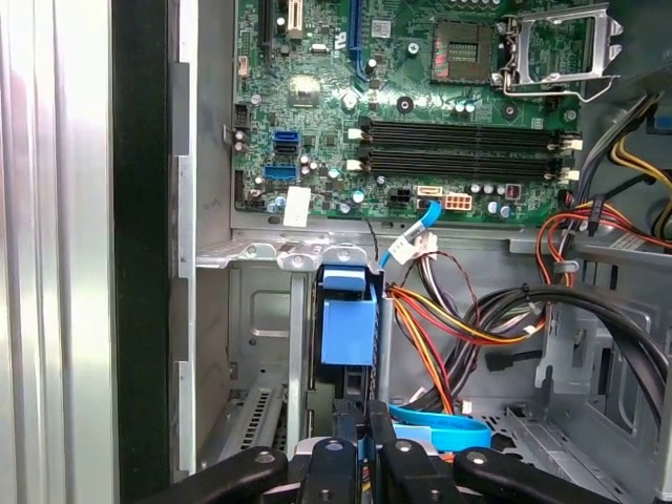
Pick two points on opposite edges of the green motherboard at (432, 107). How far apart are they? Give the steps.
True size ≈ 24.6 cm
Edges: (236, 100), (577, 113)
Apparent size = √((577 - 236)² + (113 - 100)²) = 341 px
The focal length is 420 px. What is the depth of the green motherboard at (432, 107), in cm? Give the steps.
Depth = focal length × true size / apparent size = 420 × 24.6 / 341 = 30.3 cm
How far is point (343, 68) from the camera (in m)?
0.295
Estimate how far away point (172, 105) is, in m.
0.147
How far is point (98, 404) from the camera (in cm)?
15.1
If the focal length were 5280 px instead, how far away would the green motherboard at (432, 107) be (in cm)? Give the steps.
Depth = focal length × true size / apparent size = 5280 × 24.6 / 341 = 380.9 cm
